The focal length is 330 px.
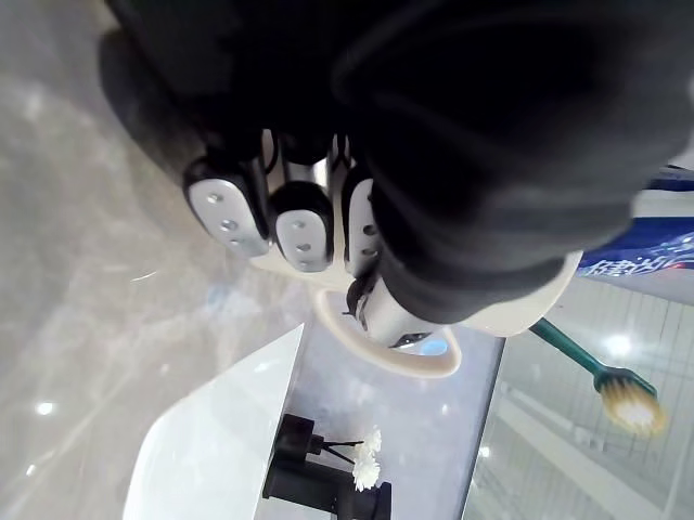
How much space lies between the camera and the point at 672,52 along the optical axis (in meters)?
0.04

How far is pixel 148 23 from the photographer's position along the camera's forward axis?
0.06 metres

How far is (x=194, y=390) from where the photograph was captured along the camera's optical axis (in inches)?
7.34

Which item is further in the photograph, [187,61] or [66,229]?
[66,229]

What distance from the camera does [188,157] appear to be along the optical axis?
116 millimetres

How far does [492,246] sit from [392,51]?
0.04 metres

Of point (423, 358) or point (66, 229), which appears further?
point (423, 358)

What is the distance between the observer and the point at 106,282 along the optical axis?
10.8 cm

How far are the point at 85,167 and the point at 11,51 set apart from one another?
1.15 inches

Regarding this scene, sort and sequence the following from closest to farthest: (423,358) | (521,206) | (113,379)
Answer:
1. (521,206)
2. (113,379)
3. (423,358)

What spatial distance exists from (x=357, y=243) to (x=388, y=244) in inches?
1.04

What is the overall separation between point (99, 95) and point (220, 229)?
45 mm

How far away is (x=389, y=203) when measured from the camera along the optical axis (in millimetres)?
77

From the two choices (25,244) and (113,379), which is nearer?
(25,244)

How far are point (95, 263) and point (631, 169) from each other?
13.6 cm

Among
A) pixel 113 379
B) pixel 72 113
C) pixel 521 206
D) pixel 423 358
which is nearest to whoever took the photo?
pixel 521 206

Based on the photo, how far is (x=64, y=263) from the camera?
3.60 inches

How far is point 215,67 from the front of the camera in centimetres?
6.9

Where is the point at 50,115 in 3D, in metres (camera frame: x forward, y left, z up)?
(0.078, 0.073, 0.037)

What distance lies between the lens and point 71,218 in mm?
90

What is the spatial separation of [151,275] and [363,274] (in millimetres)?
83

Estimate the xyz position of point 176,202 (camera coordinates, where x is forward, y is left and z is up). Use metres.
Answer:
(0.129, 0.070, 0.027)

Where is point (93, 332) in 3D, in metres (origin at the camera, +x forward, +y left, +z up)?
(0.108, 0.086, -0.020)
